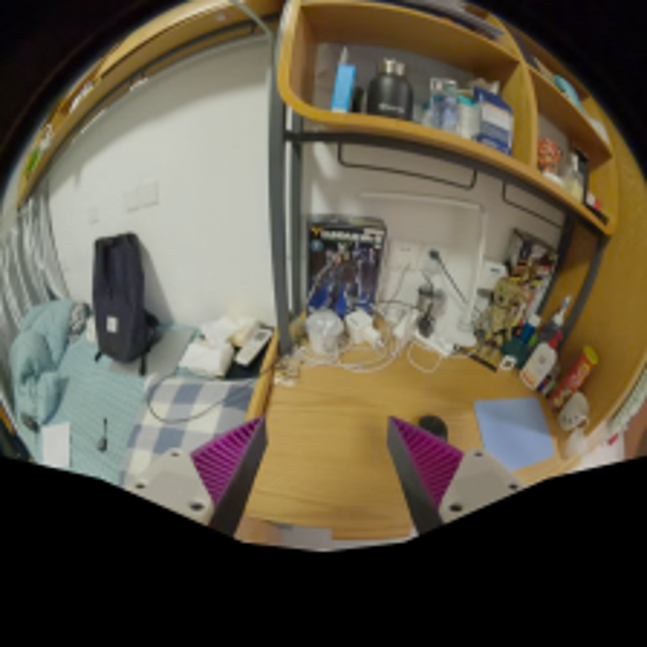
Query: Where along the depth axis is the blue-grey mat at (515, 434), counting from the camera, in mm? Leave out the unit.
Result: 444
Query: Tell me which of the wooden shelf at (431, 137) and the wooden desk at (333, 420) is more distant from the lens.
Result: wooden desk
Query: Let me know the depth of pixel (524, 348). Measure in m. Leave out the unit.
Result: 0.638
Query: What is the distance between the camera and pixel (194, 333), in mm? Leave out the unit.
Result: 918
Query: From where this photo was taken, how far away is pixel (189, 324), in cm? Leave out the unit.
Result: 96.1
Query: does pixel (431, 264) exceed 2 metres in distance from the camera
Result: no
